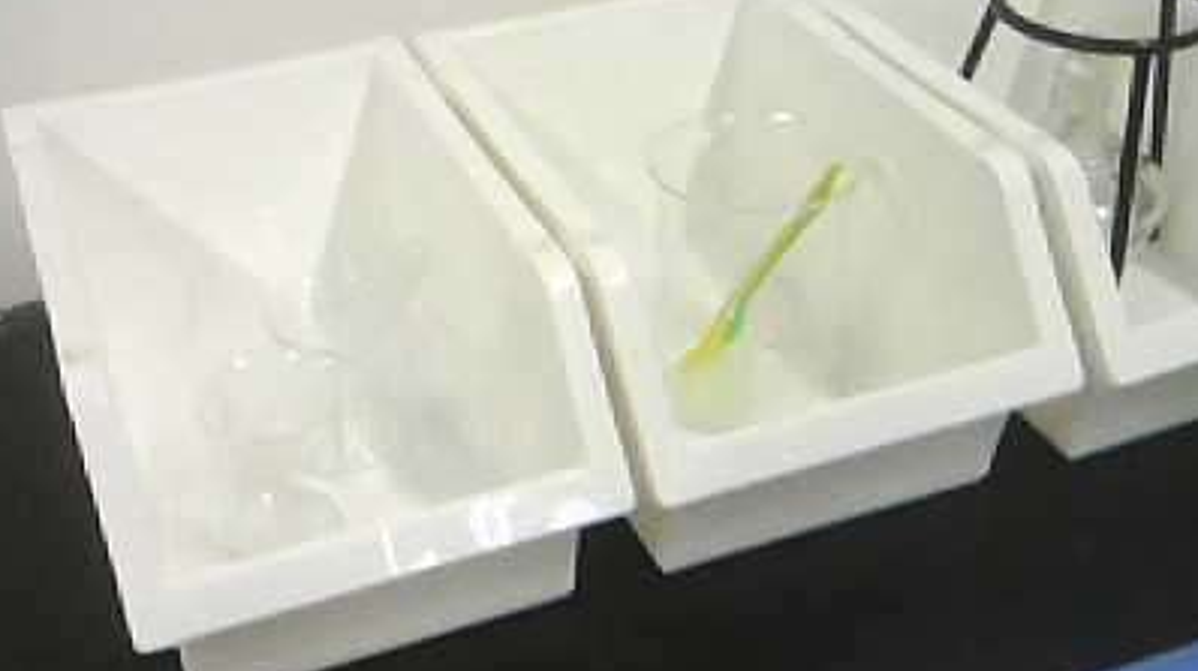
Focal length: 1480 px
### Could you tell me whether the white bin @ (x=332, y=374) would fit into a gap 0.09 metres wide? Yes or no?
No

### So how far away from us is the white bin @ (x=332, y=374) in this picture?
0.567 metres

